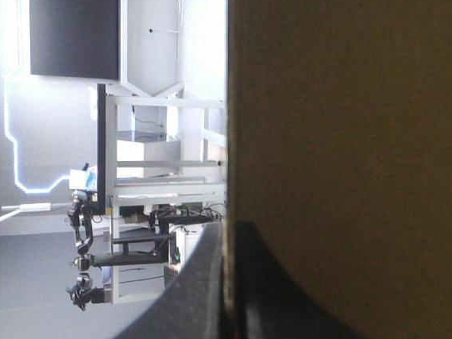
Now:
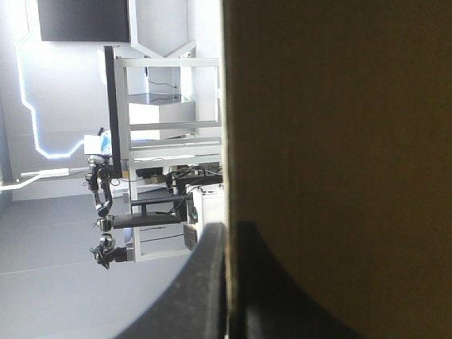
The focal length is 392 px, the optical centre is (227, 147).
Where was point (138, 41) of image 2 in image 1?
[127, 80]
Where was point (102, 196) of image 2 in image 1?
[83, 233]
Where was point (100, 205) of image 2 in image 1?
[80, 242]
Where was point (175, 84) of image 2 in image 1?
[161, 123]
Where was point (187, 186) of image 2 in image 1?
[170, 225]
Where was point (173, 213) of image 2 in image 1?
[154, 253]
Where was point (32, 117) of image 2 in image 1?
[14, 150]
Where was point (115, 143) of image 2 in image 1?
[101, 178]
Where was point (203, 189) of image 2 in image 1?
[187, 229]
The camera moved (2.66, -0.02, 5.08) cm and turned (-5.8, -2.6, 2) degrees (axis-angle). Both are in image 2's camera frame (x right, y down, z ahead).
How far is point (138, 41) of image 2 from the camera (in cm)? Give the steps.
Match in image 1: (127, 80)
Lens distortion: small
Without the rotation = (127, 80) rotated by (5.8, 2.6, -2) degrees = (141, 43)
Parallax in x = 141 - 138 = 3 px, too small to triangulate
Depth by eye: about 462.2 cm
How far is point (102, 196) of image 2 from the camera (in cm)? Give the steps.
Match in image 1: (83, 233)
Lens distortion: small
Without the rotation = (83, 233) rotated by (5.8, 2.6, -2) degrees = (107, 196)
Parallax in x = 107 - 102 = 5 px, too small to triangulate
Depth by eye: about 278.6 cm
